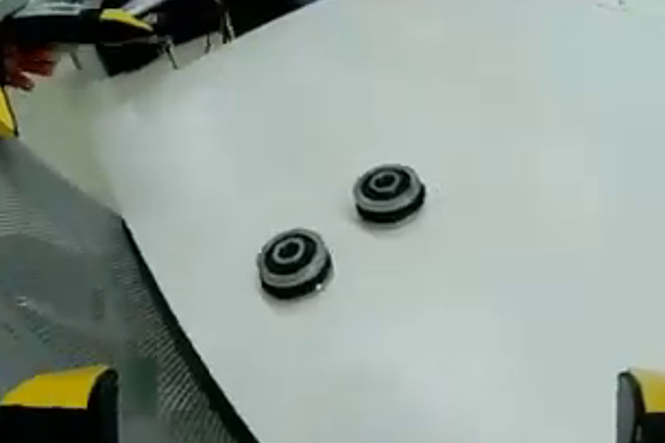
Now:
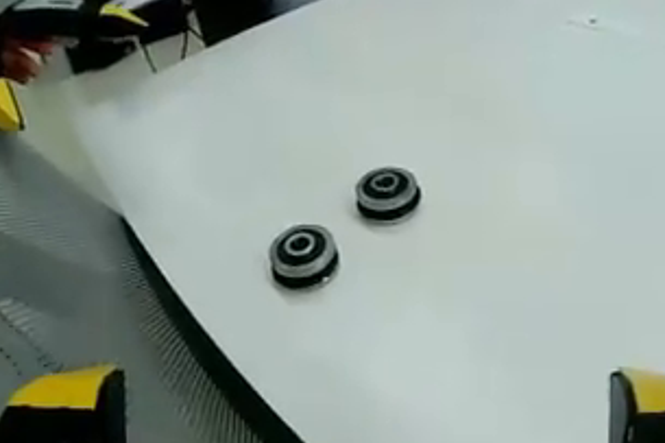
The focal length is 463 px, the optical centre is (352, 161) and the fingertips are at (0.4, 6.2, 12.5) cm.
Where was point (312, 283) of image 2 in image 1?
[303, 291]
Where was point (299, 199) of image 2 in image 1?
[299, 200]
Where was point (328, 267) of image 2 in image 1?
[320, 274]
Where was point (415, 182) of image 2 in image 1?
[419, 179]
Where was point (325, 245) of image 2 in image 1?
[317, 251]
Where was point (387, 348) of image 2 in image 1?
[378, 359]
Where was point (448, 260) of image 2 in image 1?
[451, 262]
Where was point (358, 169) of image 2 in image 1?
[359, 169]
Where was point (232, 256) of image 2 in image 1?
[222, 263]
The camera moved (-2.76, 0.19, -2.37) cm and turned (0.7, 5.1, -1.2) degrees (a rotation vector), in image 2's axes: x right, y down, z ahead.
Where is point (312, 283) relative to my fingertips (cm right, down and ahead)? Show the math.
Match in image 1: (303, 291)
Lens distortion: small
Corrected for the turn = (303, 291) rotated by (-0.7, -5.1, 1.2) degrees = (258, 297)
Disparity in x = 258 - 312 = -54 px
Pixels from centre = 258 - 352 = -94 px
Depth = (focal length * move right - pixels from centre * move ahead) / disparity = (463 * (-2.76) - (-94) * (-2.37)) / (-54) = (-1277.88 - 222.78) / (-54) = -1500.66 / (-54) = 27.8 cm
Right of the camera ≈ -2.5 cm
Down from the camera ≈ 7.5 cm
Offset = (right, down, depth) - fingertips = (-2.5, 7.5, 27.8) - (0.4, 6.2, 12.5) = (-2.9, 1.3, 15.3) cm
If I closed now, would that point be between the fingertips? no
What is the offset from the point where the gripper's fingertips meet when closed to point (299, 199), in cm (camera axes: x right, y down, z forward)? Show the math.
Match in image 1: (299, 200)
Lens distortion: small
Corrected for the turn = (299, 200) rotated by (-0.7, -5.1, 1.2) degrees = (256, 205)
Disparity in x = 256 - 299 = -43 px
Pixels from centre = 256 - 352 = -96 px
Depth = (focal length * move right - pixels from centre * move ahead) / disparity = (463 * (-2.76) - (-96) * (-2.37)) / (-43) = (-1277.88 - 227.52) / (-43) = -1505.4 / (-43) = 35.0 cm
Right of the camera = (x - centre x) * depth / focal length = (299 - 352) * 35.0 / 463 = -4.0 cm
Down from the camera = (y - centre y) * depth / focal length = (199 - 161) * 35.0 / 463 = 2.9 cm
Offset = (right, down, depth) - fingertips = (-4.0, 2.9, 35.0) - (0.4, 6.2, 12.5) = (-4.4, -3.3, 22.5) cm
If I closed now, would that point be between the fingertips? no
